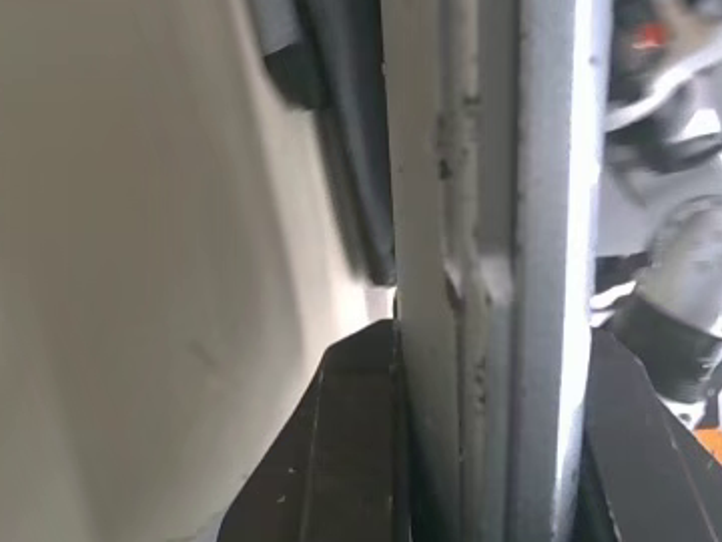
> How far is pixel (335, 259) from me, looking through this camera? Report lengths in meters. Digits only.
0.364
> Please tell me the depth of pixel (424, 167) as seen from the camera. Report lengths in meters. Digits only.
0.061
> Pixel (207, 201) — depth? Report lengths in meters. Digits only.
0.218
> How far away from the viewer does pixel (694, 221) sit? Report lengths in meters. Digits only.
0.377
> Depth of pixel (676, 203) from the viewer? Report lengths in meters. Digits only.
0.390
